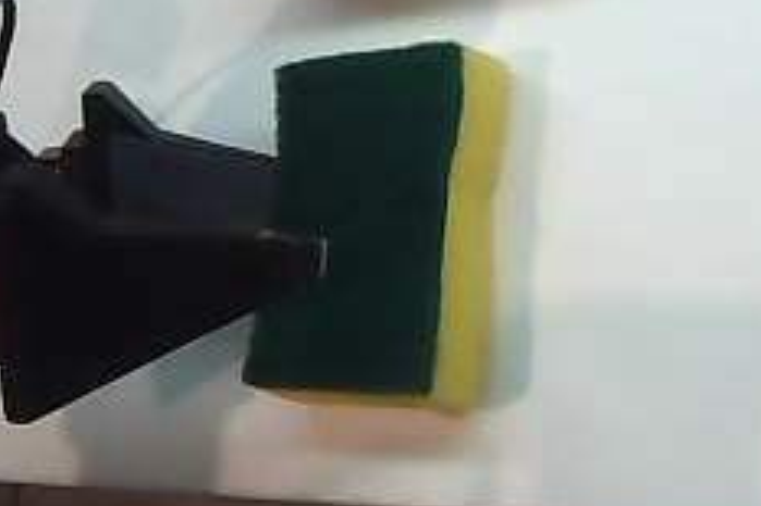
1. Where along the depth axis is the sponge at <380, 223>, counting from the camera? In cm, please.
42.8 centimeters
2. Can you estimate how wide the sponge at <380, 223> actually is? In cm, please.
6.8 centimeters
